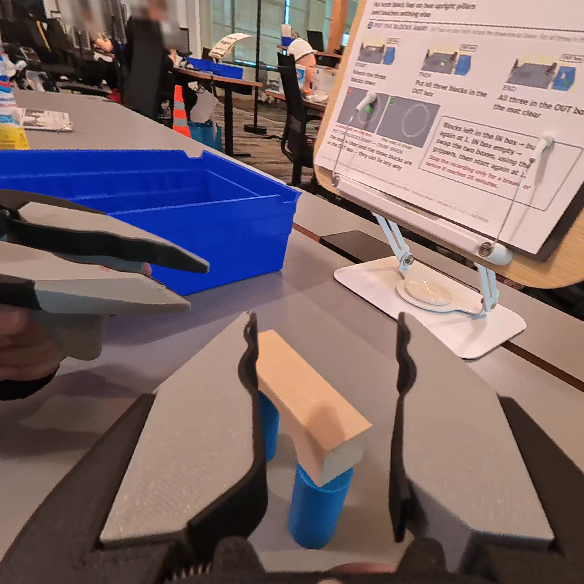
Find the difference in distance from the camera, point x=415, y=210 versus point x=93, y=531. Roughly 30.7 cm.
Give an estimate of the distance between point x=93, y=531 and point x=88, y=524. Roughly 0.2 cm.
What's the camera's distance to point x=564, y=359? Roughly 38.7 cm.
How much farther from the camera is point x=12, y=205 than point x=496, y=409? Roughly 15.0 cm.
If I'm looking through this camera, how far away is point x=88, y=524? Roughly 6.1 cm.
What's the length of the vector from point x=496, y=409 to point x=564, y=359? Roughly 41.0 cm.
